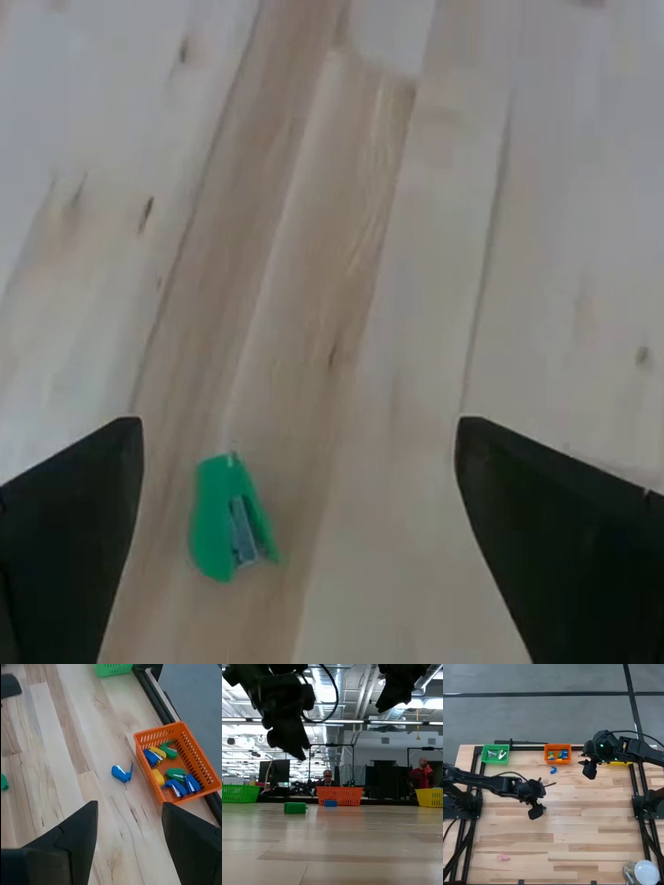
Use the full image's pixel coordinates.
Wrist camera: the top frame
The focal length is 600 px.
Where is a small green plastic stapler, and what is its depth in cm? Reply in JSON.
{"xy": [229, 519], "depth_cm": 19.1}
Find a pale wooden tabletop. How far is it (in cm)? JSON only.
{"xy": [541, 222], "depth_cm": 26.1}
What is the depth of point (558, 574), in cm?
7.7
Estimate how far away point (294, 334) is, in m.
0.228
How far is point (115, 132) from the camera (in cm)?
23.7
